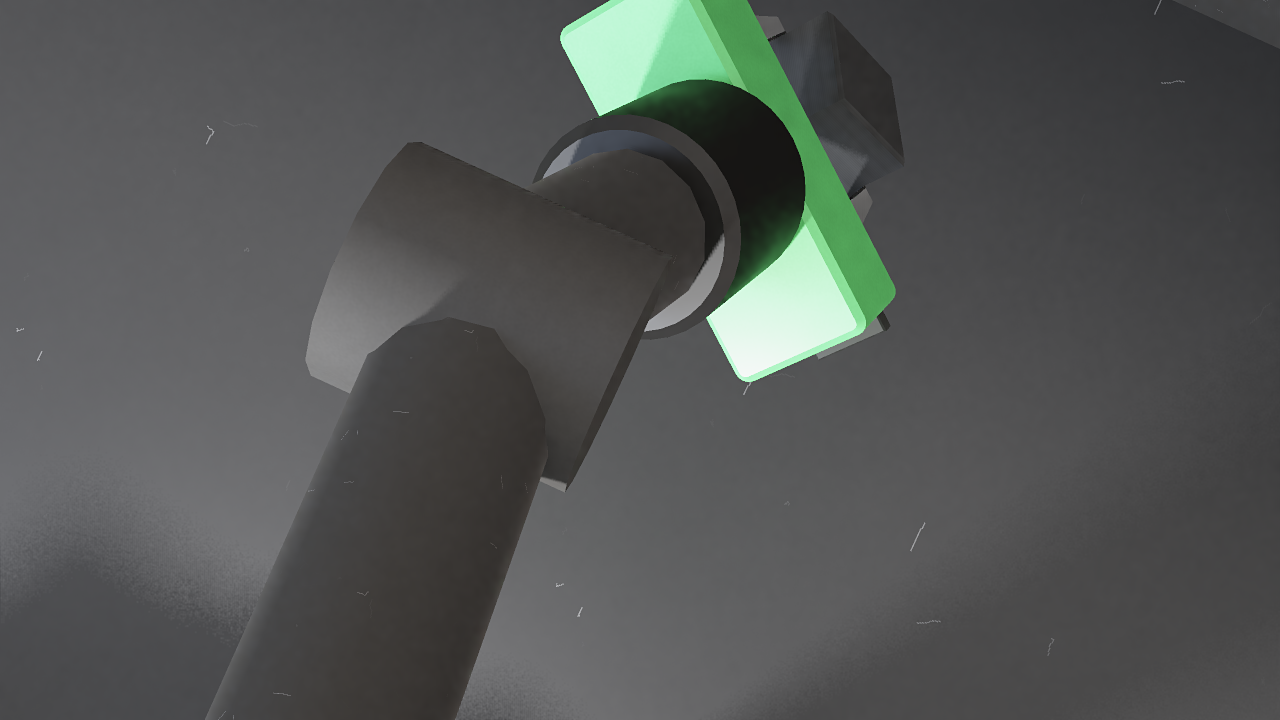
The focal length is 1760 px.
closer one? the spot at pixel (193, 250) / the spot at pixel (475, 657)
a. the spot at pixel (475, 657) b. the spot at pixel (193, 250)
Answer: a.
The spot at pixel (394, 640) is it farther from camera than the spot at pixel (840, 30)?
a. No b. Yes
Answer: a.
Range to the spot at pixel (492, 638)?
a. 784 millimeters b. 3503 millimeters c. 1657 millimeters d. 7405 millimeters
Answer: a.
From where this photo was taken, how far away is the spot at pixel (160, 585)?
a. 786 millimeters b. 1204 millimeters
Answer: a.
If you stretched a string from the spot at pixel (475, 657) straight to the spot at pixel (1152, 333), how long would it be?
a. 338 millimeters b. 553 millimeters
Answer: b.
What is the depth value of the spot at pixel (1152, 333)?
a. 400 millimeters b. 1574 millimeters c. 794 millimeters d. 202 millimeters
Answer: c.
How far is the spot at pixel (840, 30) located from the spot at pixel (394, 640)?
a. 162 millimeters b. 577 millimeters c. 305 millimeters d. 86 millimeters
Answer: c.
